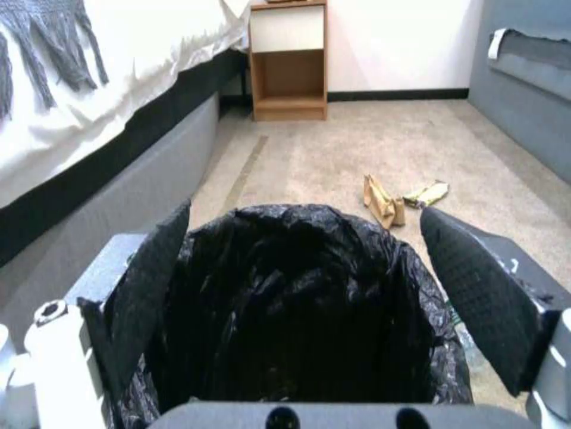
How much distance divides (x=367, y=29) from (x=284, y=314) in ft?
5.354

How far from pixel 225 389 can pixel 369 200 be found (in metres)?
0.668

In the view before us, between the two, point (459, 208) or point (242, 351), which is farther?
point (459, 208)

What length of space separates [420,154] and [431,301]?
1061mm

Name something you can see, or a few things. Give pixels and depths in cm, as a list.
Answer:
- black liner (297, 309): 37.6 cm

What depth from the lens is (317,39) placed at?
143.6 cm

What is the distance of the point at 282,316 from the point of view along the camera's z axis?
1.250 ft

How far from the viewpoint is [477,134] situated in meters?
1.303

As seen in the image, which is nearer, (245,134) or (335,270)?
(335,270)

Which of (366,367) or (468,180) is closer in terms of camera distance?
(366,367)

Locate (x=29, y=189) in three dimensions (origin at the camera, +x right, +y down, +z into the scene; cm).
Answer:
(-38.5, -2.8, 43.4)

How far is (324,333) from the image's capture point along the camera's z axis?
1.221ft

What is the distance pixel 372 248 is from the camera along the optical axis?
1.014 ft

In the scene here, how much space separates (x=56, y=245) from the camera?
538 mm

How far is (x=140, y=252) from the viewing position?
10.0 cm

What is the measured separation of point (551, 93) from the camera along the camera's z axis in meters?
0.984

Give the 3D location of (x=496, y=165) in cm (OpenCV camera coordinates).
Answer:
(78.7, -13.5, 107.0)

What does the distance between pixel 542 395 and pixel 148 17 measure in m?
0.824
